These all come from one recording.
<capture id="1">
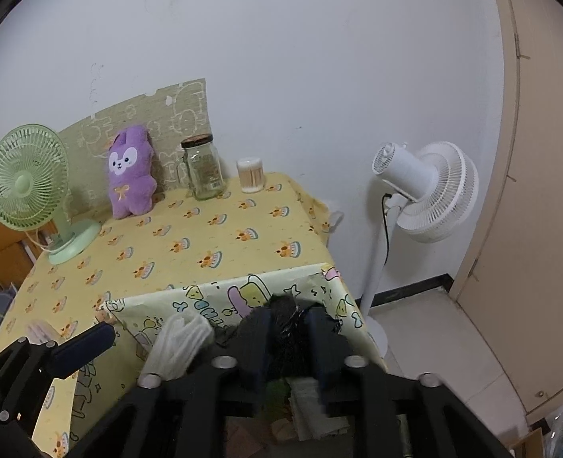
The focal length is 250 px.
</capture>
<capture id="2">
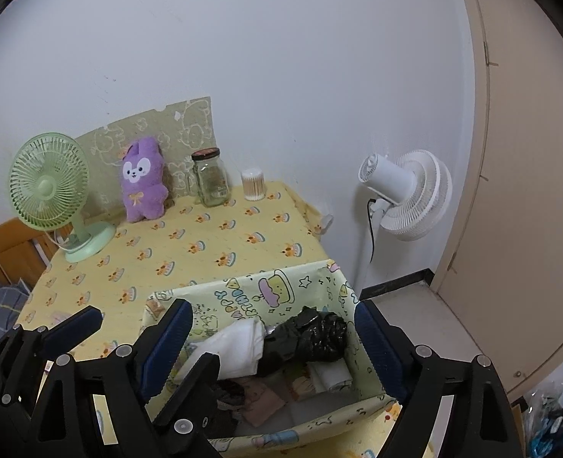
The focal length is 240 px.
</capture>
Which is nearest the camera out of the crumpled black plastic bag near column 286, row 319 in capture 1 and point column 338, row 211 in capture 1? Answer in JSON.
{"value": "crumpled black plastic bag near column 286, row 319 in capture 1"}

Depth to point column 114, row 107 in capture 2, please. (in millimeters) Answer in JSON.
{"value_mm": 476}

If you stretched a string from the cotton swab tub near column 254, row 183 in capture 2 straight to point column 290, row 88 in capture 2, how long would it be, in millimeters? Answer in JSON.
{"value_mm": 300}

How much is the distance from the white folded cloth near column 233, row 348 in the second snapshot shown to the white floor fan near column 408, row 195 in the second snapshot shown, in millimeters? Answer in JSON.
{"value_mm": 617}

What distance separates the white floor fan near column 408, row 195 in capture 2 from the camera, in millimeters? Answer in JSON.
{"value_mm": 600}

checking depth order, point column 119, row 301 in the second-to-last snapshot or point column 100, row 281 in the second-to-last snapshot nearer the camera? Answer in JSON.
{"value": "point column 119, row 301 in the second-to-last snapshot"}

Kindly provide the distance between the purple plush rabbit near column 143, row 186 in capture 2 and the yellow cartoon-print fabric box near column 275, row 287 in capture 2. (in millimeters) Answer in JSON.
{"value_mm": 485}

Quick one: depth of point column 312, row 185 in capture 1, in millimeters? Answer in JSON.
{"value_mm": 703}

